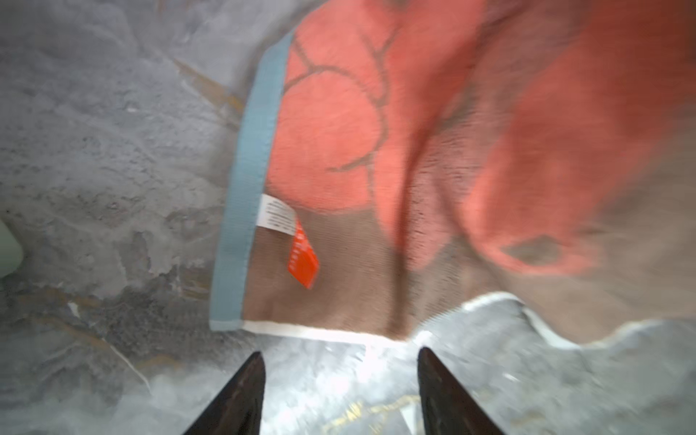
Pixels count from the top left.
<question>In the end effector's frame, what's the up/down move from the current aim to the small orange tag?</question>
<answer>14 mm up.</answer>
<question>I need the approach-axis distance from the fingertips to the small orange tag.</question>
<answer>42 mm.</answer>
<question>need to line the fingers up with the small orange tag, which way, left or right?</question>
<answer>Left.</answer>
